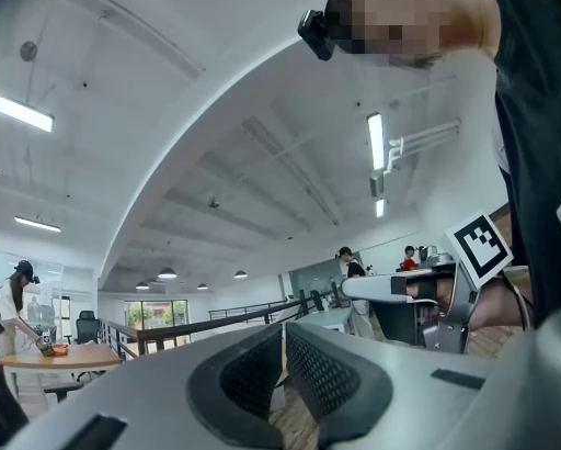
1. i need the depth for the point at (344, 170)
~3.71 m.
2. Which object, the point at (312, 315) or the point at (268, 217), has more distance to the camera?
The point at (268, 217).
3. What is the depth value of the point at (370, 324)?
~2.05 m.
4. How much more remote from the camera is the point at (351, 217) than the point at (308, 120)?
~3.84 m.
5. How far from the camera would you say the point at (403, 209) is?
~5.38 m.
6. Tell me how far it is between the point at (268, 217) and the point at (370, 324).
~4.43 m.
